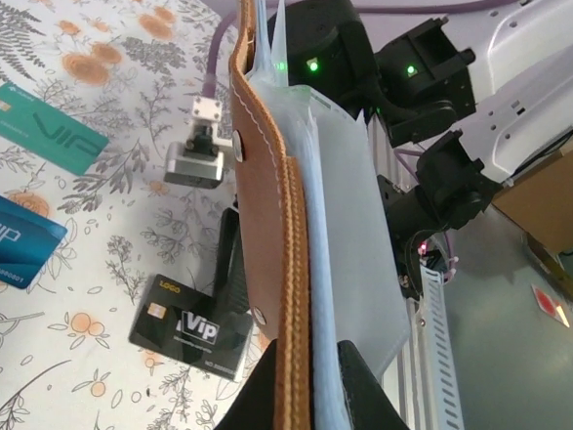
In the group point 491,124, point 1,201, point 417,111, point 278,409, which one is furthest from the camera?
point 491,124

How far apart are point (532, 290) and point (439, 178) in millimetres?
419

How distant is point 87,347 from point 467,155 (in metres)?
0.40

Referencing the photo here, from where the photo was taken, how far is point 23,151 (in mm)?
315

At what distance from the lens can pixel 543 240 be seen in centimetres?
90.4

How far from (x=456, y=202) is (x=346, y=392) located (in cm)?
43.5

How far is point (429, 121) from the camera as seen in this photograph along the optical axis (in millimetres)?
319

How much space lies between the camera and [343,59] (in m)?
0.29

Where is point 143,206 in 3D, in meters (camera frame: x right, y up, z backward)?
(-0.116, 0.007, -0.349)

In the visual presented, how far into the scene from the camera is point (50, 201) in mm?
304

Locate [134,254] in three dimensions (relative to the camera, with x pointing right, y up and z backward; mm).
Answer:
(-113, -29, -319)

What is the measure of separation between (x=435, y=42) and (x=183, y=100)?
10.58 inches

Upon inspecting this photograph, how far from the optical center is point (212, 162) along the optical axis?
11.95 inches

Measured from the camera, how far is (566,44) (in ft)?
1.02

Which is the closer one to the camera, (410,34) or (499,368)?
(410,34)

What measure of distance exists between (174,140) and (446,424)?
383mm

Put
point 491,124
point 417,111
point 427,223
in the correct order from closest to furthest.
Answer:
point 417,111 < point 491,124 < point 427,223

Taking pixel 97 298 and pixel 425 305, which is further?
pixel 425 305

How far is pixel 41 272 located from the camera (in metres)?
0.27

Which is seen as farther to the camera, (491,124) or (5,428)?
(491,124)

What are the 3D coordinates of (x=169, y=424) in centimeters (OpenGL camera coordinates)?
(-7.2, -12.9, -26.4)

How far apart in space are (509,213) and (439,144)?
1.681ft

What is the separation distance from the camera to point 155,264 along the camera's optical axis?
1.066 ft
